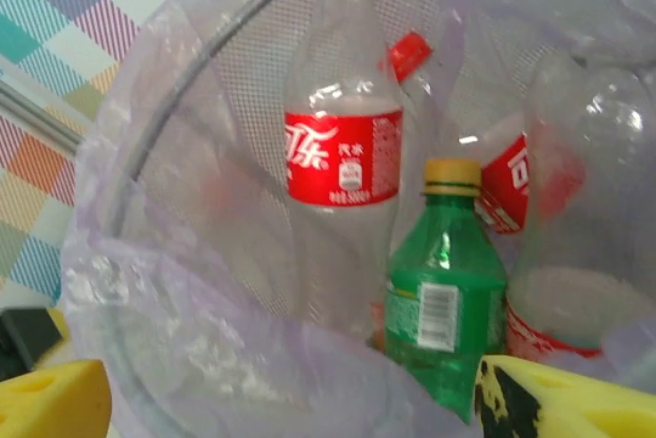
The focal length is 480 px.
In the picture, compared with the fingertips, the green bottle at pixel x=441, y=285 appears higher.
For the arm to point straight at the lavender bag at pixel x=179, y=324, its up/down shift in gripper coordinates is 0.042 m down.
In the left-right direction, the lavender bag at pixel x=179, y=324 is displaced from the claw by 0.039 m left.
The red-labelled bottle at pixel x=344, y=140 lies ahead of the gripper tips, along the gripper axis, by 0.148 m.
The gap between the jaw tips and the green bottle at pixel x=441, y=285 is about 0.164 m.
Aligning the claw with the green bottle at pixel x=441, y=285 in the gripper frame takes 0.077 m right and 0.069 m down.
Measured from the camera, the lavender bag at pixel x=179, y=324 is 0.171 m away.
